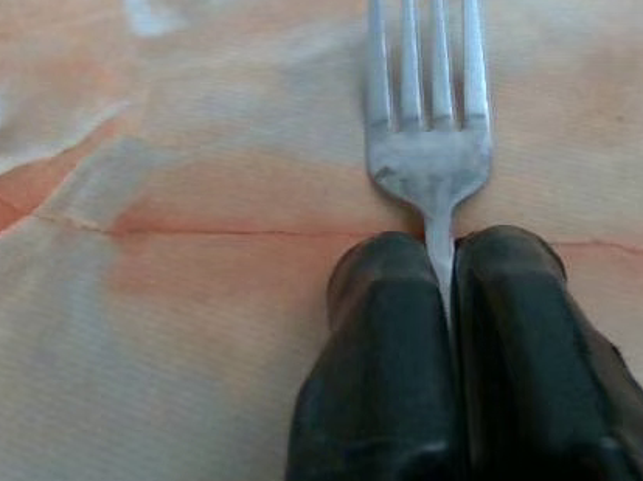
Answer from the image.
Prompt: What depth would a depth sensor at the camera report for the spot at pixel (x=356, y=190)? No need to be exact.
Response: 12 cm

Prompt: 22 cm: is the silver fork located at (x=430, y=162) farther than that from the camera? Answer yes or no.
Response: no

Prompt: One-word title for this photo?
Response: Fork

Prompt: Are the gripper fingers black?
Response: Yes, the gripper fingers are black.

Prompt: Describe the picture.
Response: A metal fork is between two black gripper fingers over a creased, pale surface with orange-red patches.

